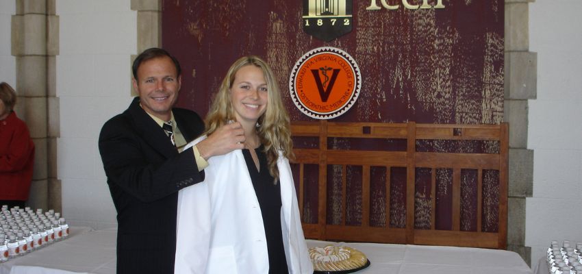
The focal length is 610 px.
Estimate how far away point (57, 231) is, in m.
2.59
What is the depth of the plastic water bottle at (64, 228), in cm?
262.1
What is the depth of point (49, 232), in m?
2.54
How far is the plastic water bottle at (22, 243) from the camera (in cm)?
234.6
